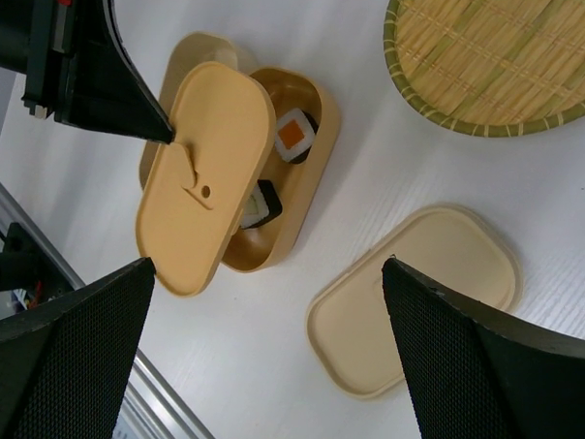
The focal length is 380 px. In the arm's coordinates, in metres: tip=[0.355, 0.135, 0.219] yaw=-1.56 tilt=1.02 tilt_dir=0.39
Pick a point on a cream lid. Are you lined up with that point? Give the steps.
Cream lid: pixel (457, 260)
Going straight down, the gripper lands at: (388, 245)
Gap right in the image ~ 0.054 m
Gap up in the image ~ -0.010 m
Image right, in the arm's axes = (cos(yaw), sin(yaw)) = (cos(-1.56), sin(-1.56)) = (0.011, -1.000)
Image up, in the arm's axes = (-sin(yaw), cos(yaw)) = (1.000, 0.011)
Move = gap right * image right + gap up * image up = 0.054 * (0.011, -1.000) + (-0.010) * (1.000, 0.011) = (-0.009, -0.054) m
Target = tip + move = (0.355, 0.135) + (-0.009, -0.054) = (0.346, 0.081) m
Length of the move = sqrt((-0.009)**2 + (-0.054)**2) = 0.055 m
Lined up (within 0.02 m)? 0.055 >= 0.02, so no
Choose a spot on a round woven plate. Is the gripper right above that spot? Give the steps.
Round woven plate: pixel (498, 55)
Going straight down, the gripper lands at: (388, 245)
Gap right in the image ~ 0.084 m
Gap up in the image ~ 0.142 m
Image right, in the arm's axes = (cos(yaw), sin(yaw)) = (cos(-1.56), sin(-1.56)) = (0.011, -1.000)
Image up, in the arm's axes = (-sin(yaw), cos(yaw)) = (1.000, 0.011)
Move = gap right * image right + gap up * image up = 0.084 * (0.011, -1.000) + 0.142 * (1.000, 0.011) = (0.143, -0.082) m
Target = tip + move = (0.355, 0.135) + (0.143, -0.082) = (0.498, 0.053) m
Length of the move = sqrt(0.143**2 + (-0.082)**2) = 0.165 m
Lined up (within 0.02 m)? 0.165 >= 0.02, so no
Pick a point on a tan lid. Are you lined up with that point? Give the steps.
Tan lid: pixel (203, 200)
Going straight down, the gripper lands at: (388, 245)
Gap right in the image ~ -0.122 m
Gap up in the image ~ 0.036 m
Image right, in the arm's axes = (cos(yaw), sin(yaw)) = (cos(-1.56), sin(-1.56)) = (0.011, -1.000)
Image up, in the arm's axes = (-sin(yaw), cos(yaw)) = (1.000, 0.011)
Move = gap right * image right + gap up * image up = -0.122 * (0.011, -1.000) + 0.036 * (1.000, 0.011) = (0.035, 0.122) m
Target = tip + move = (0.355, 0.135) + (0.035, 0.122) = (0.390, 0.257) m
Length of the move = sqrt(0.035**2 + 0.122**2) = 0.127 m
Lined up (within 0.02 m)? 0.127 >= 0.02, so no
